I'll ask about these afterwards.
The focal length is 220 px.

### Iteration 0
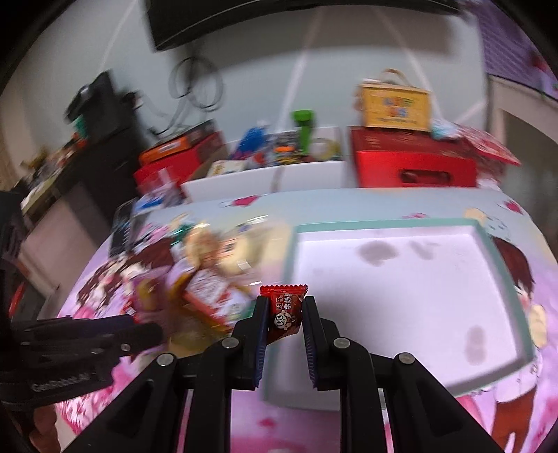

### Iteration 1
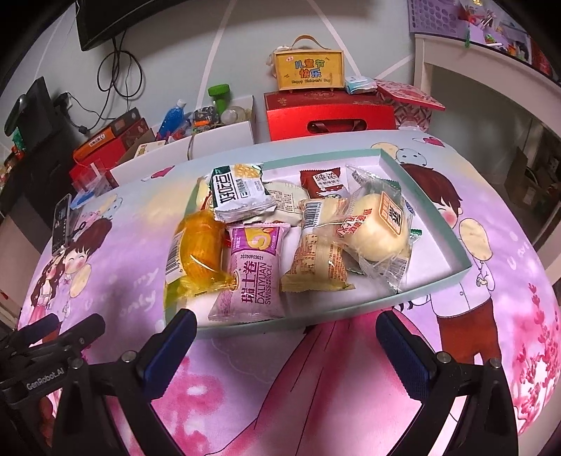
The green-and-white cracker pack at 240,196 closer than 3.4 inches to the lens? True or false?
False
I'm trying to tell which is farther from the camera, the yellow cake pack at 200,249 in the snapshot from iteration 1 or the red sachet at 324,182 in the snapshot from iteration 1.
The red sachet.
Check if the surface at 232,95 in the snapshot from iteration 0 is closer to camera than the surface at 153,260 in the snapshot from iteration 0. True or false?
False
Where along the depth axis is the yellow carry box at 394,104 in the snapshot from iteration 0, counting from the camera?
About 17.3 inches from the camera.
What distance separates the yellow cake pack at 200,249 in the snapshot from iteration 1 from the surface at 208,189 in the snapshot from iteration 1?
My estimate is 5.1 inches.
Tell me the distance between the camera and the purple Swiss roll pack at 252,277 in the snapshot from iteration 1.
I'd say 6.8 inches.
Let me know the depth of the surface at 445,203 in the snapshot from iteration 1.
9.1 inches from the camera.
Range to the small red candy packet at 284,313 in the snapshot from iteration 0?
The camera is 4.6 inches from the small red candy packet at 284,313 in the snapshot from iteration 0.
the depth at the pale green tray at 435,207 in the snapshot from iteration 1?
The pale green tray at 435,207 in the snapshot from iteration 1 sits about 7.9 inches away.
